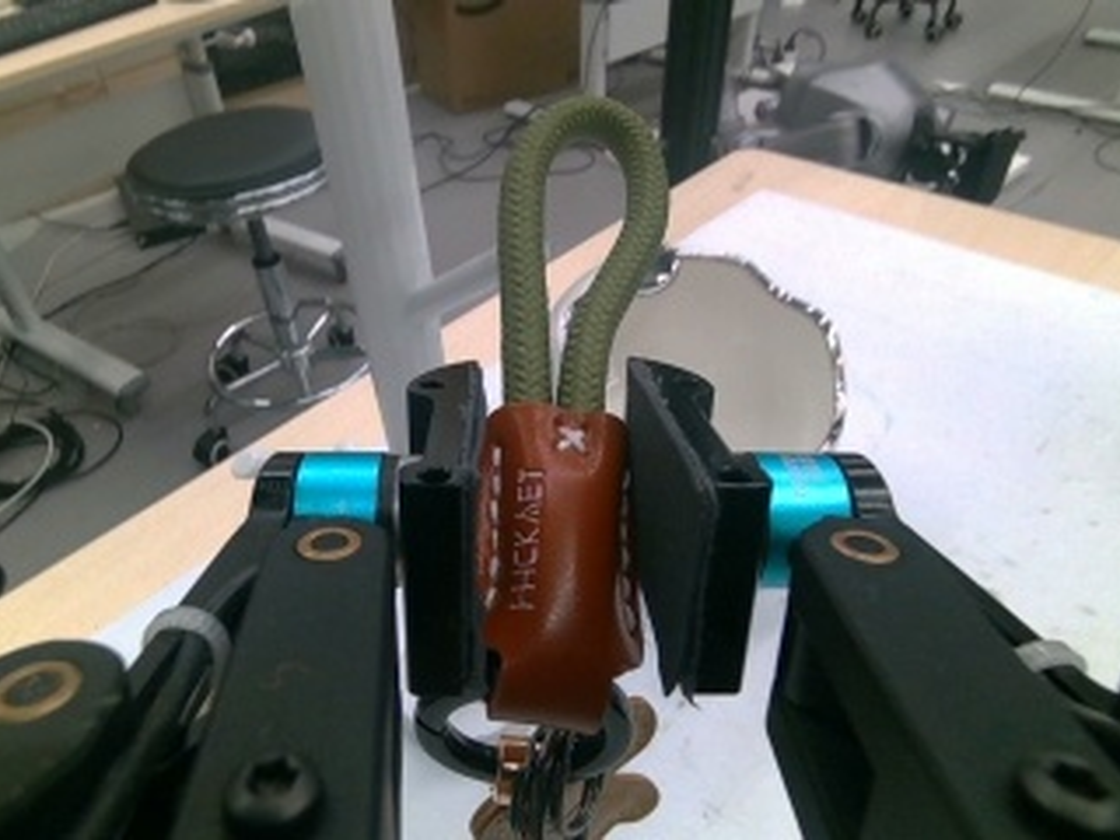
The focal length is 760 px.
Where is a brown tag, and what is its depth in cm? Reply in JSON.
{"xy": [554, 582], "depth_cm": 9.4}
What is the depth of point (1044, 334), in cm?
45.8
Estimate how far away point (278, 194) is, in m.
1.034
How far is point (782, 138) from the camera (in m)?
1.710
